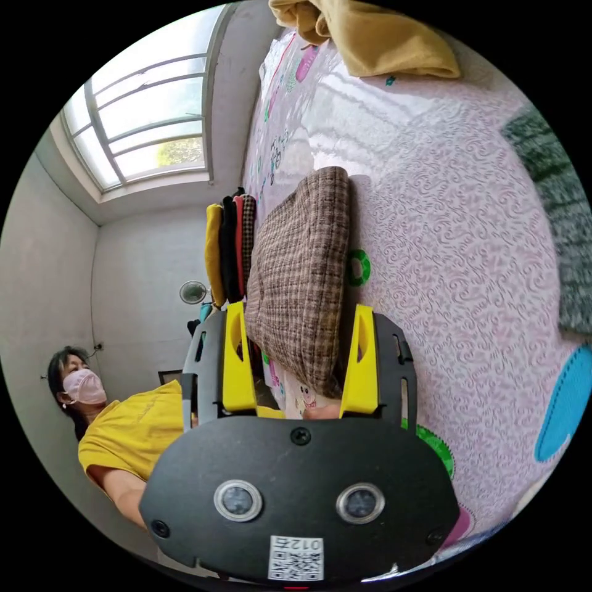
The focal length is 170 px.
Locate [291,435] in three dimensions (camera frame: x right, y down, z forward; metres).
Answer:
(-0.002, 0.042, 0.045)

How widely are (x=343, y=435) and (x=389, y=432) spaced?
0.02 m

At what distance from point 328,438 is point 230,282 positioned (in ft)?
3.33

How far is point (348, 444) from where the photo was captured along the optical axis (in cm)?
4.1

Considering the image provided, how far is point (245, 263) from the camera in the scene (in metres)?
0.96

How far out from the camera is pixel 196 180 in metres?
1.74

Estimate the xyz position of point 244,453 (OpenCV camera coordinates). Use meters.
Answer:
(-0.016, 0.045, 0.038)

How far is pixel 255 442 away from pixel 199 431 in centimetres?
2.0

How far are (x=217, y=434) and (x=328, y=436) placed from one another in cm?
3.5

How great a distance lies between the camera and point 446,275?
3.59 inches

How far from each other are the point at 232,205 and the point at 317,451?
1.05 metres

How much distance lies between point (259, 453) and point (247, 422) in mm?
11

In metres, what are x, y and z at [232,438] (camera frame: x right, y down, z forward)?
(-0.020, 0.043, 0.042)

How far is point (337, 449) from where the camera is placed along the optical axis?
0.133 ft

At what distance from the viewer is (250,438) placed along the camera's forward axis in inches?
1.67

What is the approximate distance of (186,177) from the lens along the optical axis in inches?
66.12

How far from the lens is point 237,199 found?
83.2 cm

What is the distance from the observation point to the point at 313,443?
4.2 centimetres
